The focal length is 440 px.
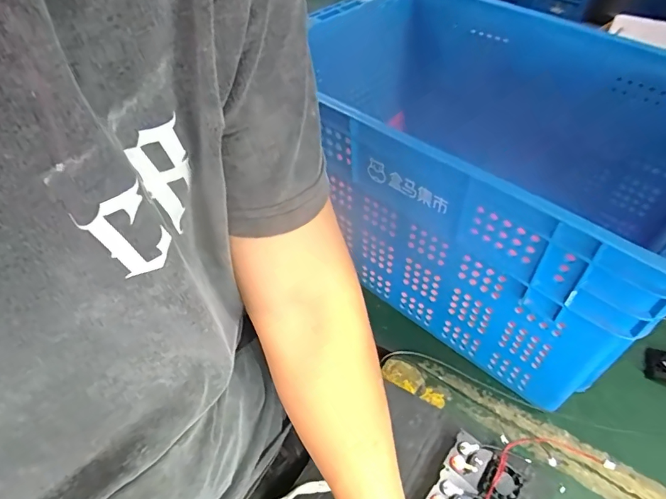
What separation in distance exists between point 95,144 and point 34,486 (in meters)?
0.213

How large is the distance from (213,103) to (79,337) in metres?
0.146

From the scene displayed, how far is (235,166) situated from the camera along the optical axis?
248 millimetres

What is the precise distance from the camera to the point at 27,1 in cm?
14.6

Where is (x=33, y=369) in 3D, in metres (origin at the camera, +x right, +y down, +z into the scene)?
(-0.155, 0.063, 0.237)

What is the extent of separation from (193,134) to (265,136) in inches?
1.43

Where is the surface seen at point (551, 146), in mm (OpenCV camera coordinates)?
(387, -180, 769)

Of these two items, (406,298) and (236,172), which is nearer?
(236,172)

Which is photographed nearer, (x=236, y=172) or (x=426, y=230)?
(x=236, y=172)

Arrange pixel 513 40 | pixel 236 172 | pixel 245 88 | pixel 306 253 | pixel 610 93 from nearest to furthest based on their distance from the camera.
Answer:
pixel 245 88 < pixel 236 172 < pixel 306 253 < pixel 610 93 < pixel 513 40

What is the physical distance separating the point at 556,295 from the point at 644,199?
39.9 centimetres

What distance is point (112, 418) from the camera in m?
0.279

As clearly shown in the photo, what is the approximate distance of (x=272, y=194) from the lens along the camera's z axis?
26.1 centimetres

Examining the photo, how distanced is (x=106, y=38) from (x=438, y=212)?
14.44 inches

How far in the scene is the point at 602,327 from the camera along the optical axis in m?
0.396

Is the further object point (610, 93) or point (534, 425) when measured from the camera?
point (610, 93)

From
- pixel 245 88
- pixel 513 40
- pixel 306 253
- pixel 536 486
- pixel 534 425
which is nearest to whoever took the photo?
pixel 245 88

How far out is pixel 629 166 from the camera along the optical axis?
2.188 feet

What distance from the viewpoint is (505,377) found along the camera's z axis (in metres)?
0.565

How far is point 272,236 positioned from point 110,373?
0.413ft

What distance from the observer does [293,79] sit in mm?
240

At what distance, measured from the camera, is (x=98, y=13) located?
168mm

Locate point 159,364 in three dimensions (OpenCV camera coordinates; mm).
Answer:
(-110, 74, 287)
